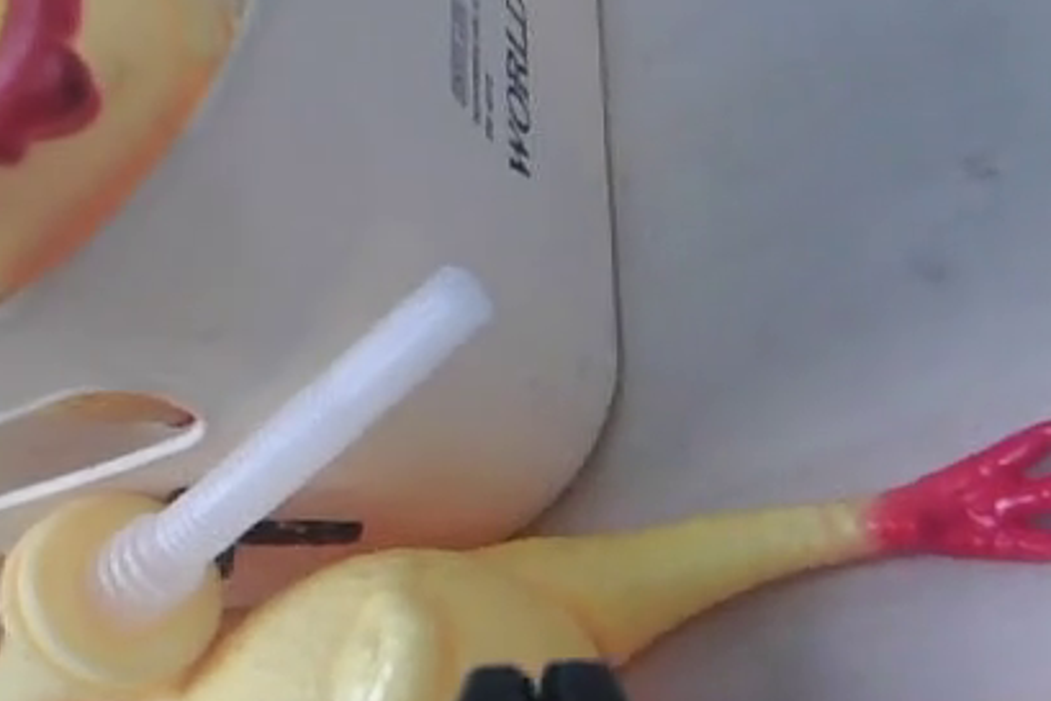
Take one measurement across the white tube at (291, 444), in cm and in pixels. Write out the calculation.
Actual size: about 1.2 cm
Edges: (270, 419), (316, 474)
Size in pixels = sqrt((316 - 270)^2 + (474 - 419)^2) = 72 px
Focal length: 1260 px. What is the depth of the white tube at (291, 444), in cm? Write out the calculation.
Depth = focal length * actual size / size in pixels = 1260 * 1.2 / 72 = 21.0 cm
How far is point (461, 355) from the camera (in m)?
0.24
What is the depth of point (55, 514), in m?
0.24
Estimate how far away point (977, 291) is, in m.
0.27
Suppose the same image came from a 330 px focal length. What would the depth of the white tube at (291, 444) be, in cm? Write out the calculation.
Depth = focal length * actual size / size in pixels = 330 * 1.2 / 72 = 5.5 cm
